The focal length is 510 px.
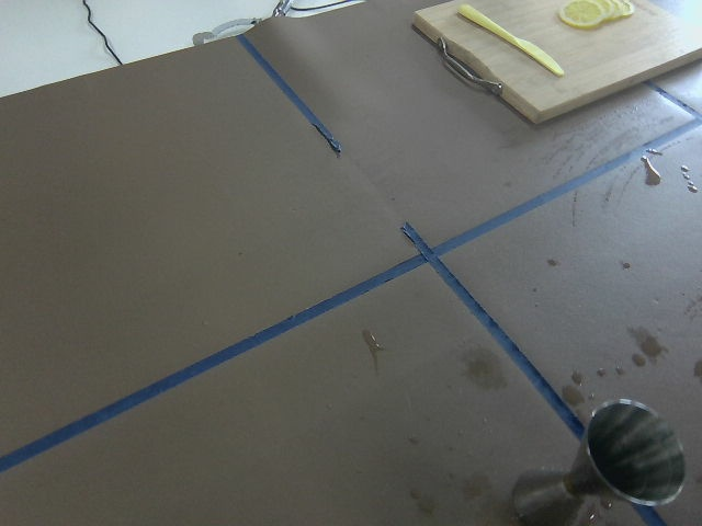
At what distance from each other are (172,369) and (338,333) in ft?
0.413

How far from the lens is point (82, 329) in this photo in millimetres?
390

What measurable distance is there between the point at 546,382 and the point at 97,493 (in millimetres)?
320

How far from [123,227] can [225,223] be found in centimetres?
8.8

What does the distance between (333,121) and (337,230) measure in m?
0.153

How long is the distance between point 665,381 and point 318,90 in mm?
444

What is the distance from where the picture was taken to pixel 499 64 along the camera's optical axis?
601 millimetres

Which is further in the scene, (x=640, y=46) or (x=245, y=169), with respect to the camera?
(x=640, y=46)

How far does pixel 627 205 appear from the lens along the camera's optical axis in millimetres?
500

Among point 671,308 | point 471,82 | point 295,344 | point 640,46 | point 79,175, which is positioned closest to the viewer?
point 295,344

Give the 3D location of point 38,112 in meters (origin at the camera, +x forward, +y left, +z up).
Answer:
(0.533, 0.328, 0.161)

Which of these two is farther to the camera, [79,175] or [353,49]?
[353,49]

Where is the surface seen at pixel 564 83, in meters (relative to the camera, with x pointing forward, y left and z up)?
(0.586, -0.245, 0.210)

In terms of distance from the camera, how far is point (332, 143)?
1.731ft

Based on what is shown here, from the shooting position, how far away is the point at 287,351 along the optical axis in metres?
0.389

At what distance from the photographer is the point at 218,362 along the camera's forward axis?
0.380 metres

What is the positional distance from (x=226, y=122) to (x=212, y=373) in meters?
0.286

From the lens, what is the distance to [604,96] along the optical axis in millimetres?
603

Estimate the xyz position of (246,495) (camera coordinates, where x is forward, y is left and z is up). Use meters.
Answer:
(0.328, 0.068, -0.148)

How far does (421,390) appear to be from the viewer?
37.5 cm

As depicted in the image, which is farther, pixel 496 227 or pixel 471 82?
pixel 471 82

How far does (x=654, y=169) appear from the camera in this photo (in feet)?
1.748

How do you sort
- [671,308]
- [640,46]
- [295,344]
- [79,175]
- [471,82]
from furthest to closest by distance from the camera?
[640,46]
[471,82]
[79,175]
[671,308]
[295,344]
